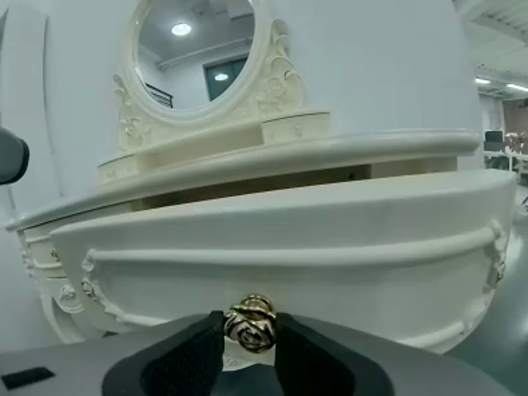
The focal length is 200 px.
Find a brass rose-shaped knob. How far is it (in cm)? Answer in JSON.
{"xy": [251, 323], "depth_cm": 9.7}
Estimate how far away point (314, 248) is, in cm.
9.9
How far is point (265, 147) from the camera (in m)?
0.194
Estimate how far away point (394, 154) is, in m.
0.172
